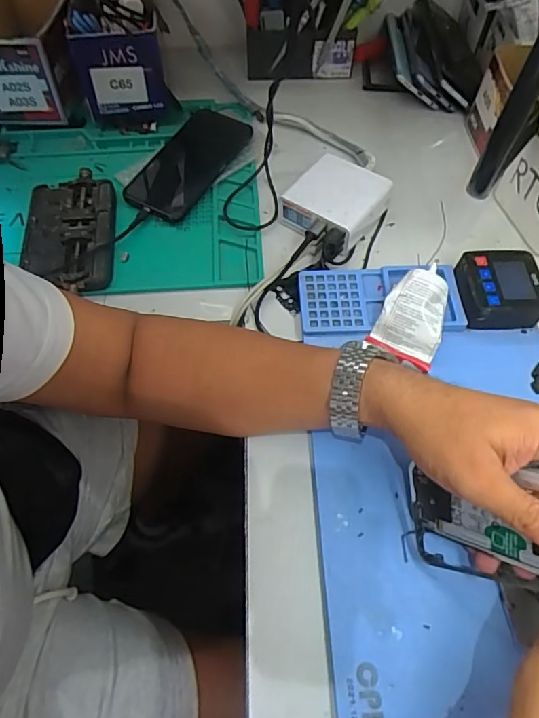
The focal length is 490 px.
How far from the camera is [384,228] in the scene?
530 millimetres

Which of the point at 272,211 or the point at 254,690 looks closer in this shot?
the point at 254,690

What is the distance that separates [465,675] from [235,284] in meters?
0.366

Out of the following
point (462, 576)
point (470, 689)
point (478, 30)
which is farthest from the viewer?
point (478, 30)

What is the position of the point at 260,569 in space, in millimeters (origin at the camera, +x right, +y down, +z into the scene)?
(-7, 156, 363)

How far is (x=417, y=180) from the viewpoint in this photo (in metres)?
0.588

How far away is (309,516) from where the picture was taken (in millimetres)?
379

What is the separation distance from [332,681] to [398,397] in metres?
0.195

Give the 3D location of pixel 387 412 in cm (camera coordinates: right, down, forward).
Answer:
(7.8, 3.5, 32.2)

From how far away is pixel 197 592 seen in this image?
104.6 centimetres

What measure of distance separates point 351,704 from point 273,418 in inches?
7.58

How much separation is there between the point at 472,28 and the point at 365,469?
0.593 metres

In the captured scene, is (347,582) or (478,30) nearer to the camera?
(347,582)

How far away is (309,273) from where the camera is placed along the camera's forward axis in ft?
1.553

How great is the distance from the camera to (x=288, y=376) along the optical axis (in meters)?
0.356

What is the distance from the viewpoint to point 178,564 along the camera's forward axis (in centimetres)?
107.1

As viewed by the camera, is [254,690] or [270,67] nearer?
[254,690]

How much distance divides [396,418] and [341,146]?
39.7 centimetres

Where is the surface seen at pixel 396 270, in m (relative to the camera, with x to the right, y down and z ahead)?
(0.122, -0.085, 0.474)

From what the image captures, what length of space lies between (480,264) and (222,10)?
516mm

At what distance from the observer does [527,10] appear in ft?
1.673

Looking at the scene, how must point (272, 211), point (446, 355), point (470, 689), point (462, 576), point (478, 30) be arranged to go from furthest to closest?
point (478, 30)
point (272, 211)
point (446, 355)
point (462, 576)
point (470, 689)

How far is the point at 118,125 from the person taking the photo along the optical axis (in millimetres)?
611
